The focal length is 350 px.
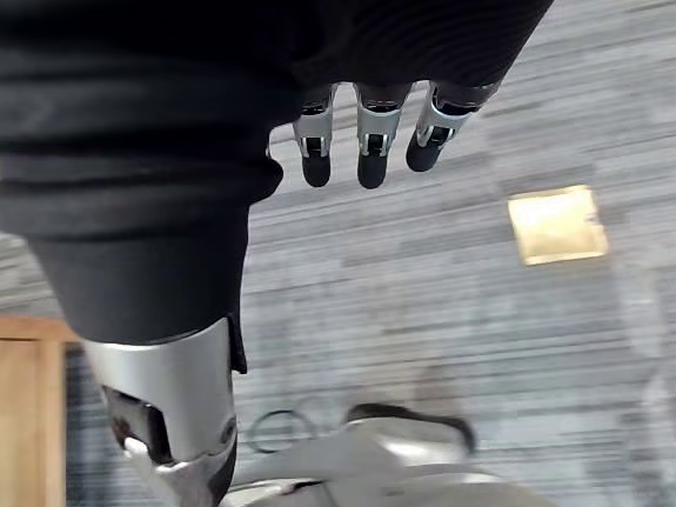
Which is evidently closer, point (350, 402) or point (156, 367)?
point (156, 367)

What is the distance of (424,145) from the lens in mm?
167

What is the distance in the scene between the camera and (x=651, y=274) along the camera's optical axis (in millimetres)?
506

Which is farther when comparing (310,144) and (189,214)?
(310,144)

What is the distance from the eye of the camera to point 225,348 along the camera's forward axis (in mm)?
73

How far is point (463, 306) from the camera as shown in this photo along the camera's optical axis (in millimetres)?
541

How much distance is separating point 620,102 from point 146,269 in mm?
740

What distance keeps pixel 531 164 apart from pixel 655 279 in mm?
230

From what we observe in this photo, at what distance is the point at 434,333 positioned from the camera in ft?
1.771

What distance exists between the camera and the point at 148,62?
0.041 m

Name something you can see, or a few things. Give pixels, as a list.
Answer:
- floor plate [557, 226]

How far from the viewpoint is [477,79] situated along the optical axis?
8.5cm

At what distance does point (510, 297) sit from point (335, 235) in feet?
0.934

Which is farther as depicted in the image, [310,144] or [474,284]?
[474,284]

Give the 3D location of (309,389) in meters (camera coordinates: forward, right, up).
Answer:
(0.549, -0.045, -0.214)

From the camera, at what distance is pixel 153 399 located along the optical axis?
6.8 cm

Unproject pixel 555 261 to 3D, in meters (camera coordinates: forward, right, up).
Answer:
(0.532, 0.314, -0.012)

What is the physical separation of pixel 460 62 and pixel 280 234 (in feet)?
1.867
